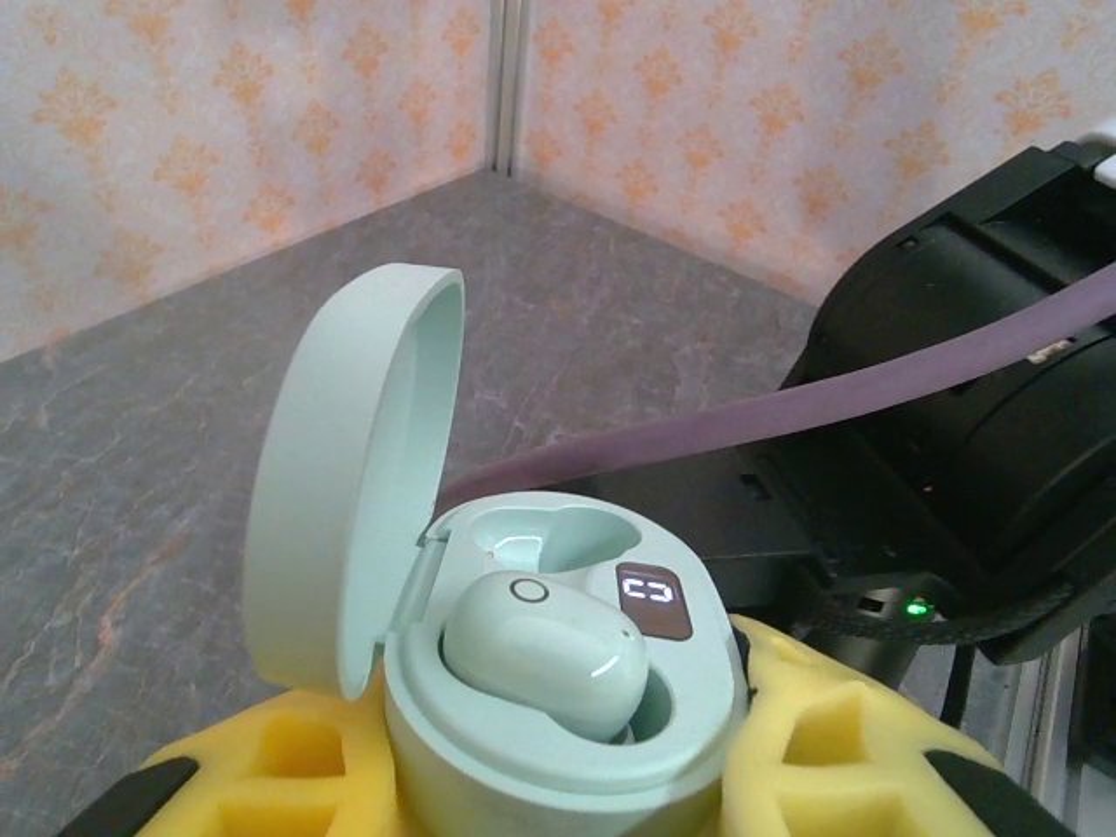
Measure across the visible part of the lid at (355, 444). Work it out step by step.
Actual size ≈ 4.7 cm
Endpoints: (302, 685), (395, 264)
Apparent size = sqrt((395 - 302)^2 + (685 - 264)^2) = 431 px
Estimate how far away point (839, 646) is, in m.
0.168
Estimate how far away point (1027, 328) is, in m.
0.124
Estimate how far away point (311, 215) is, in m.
0.724
